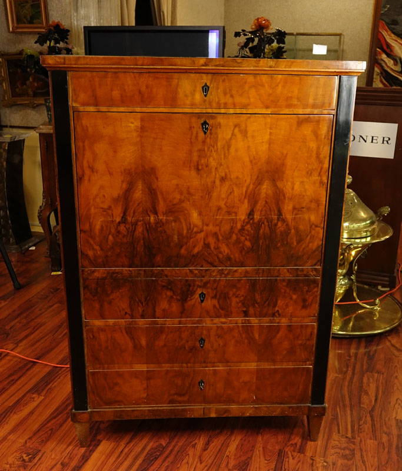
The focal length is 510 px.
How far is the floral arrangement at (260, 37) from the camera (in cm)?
350.6
